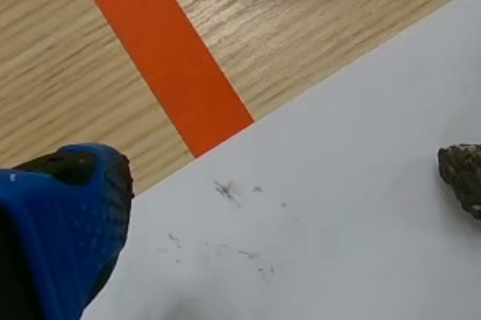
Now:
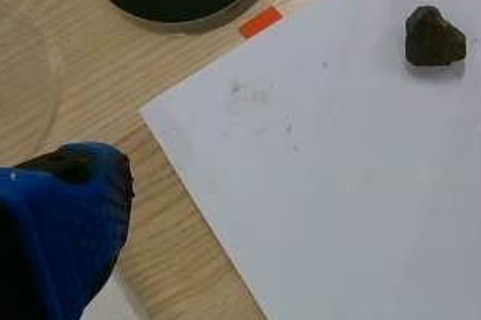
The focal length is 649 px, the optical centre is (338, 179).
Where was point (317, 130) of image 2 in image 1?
out of view
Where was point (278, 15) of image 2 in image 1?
out of view
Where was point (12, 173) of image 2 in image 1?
on the gripper
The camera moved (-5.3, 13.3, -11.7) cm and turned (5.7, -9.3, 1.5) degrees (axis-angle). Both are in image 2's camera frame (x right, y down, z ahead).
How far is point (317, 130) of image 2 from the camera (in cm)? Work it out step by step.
In image 1: out of view, so can't triangulate
Estimated depth ≈ 28.5 cm
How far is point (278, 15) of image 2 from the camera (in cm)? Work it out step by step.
In image 1: out of view, so can't triangulate
Estimated depth ≈ 29.8 cm
